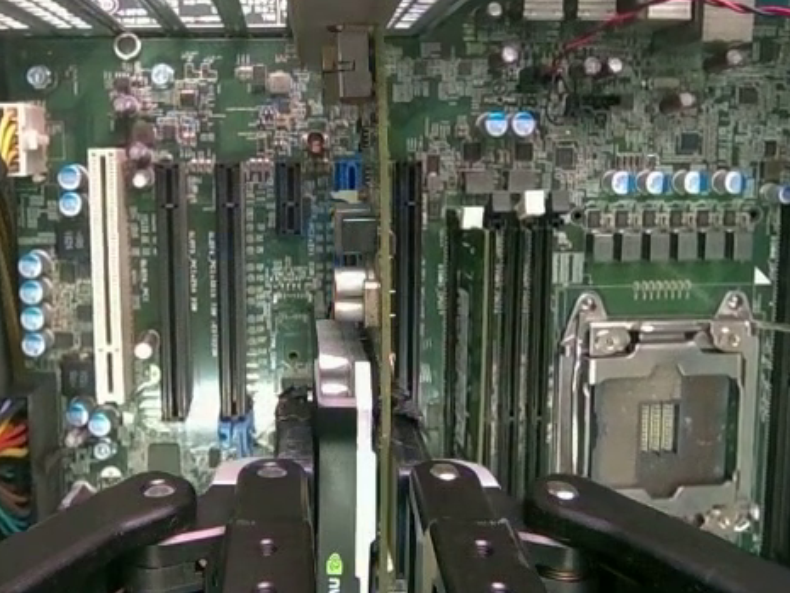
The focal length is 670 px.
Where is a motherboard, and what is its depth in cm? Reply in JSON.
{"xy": [583, 221], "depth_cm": 23.9}
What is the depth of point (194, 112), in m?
0.231
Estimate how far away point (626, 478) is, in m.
0.246
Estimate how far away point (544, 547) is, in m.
0.093
